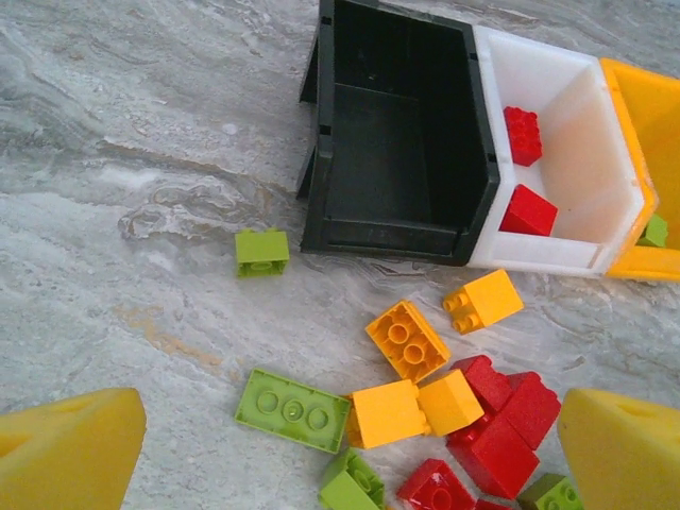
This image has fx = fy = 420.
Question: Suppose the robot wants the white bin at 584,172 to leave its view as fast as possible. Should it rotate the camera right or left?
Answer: left

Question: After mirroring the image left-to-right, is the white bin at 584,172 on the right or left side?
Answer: left

